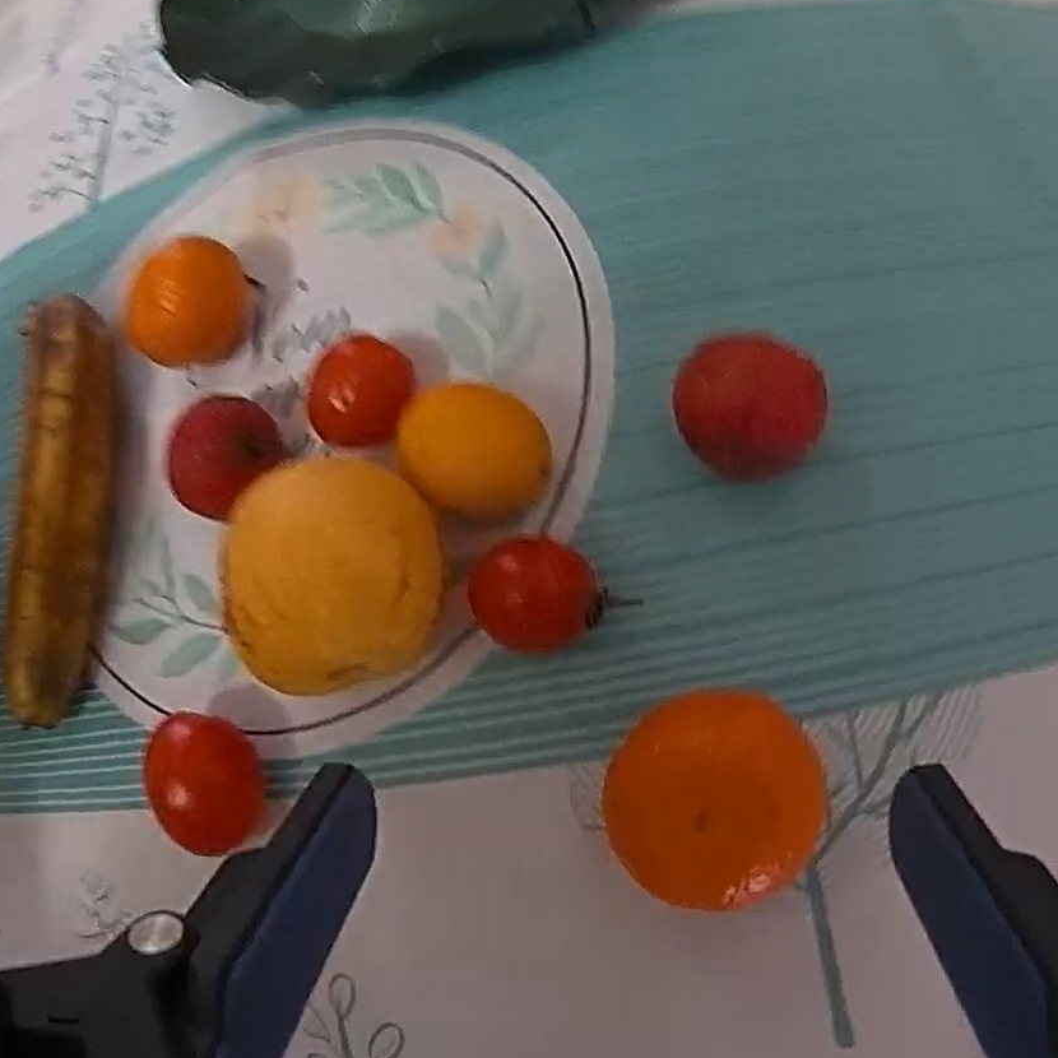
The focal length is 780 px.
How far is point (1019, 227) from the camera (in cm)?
19.4
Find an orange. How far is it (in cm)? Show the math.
Position in the image: (711, 794)
Edges: (601, 801), (830, 801)
Span in pixels = 830 - 601 = 229 px
Physical span ≈ 4.6 cm
Distance = focal length · physical span / span in pixels = 780 · 4.6 / 229 = 15.7 cm
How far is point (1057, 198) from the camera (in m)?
0.194
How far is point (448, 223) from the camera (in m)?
0.211
